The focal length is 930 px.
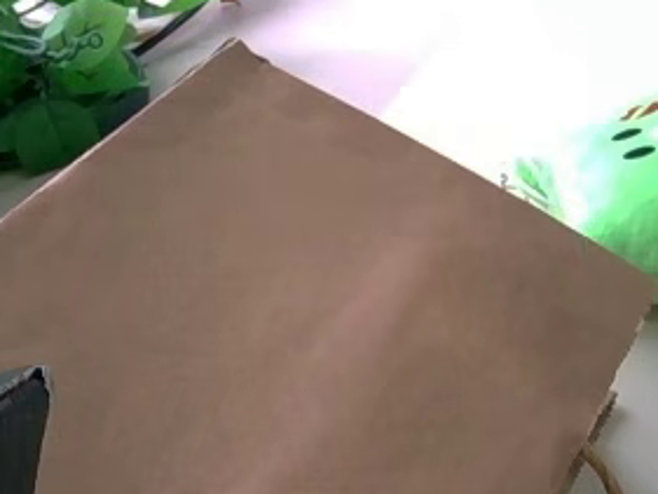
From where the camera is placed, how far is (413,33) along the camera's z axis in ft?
1.796

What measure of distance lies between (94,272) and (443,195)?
10.0 cm

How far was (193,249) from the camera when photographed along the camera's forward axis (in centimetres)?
23.3

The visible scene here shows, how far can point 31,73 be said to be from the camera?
17.78 inches

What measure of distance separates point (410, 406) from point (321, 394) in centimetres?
2.1

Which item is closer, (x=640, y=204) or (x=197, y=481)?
(x=197, y=481)

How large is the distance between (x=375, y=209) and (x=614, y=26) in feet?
1.065

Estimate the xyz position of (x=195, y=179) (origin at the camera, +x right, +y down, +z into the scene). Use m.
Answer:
(-0.035, -0.018, 0.248)

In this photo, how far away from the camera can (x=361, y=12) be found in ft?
1.912

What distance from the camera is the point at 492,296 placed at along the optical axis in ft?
0.791

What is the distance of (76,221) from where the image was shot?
0.227 meters

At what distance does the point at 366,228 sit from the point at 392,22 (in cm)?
34.0

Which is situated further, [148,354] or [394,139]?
[394,139]

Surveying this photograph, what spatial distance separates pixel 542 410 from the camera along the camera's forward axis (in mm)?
220

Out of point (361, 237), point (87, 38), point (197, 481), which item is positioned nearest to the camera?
point (197, 481)

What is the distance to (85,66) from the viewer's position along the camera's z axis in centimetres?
43.8

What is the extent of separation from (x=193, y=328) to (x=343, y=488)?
5.2 cm

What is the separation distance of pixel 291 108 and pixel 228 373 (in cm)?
9.4

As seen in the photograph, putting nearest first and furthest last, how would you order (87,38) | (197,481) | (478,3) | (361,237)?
(197,481) → (361,237) → (87,38) → (478,3)

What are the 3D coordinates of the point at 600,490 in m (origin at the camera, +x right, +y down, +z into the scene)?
(0.079, 0.071, 0.264)

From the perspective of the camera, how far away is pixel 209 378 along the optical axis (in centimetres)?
21.0

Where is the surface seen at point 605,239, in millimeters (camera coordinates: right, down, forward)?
(88, -2, 299)

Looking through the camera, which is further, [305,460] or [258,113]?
[258,113]
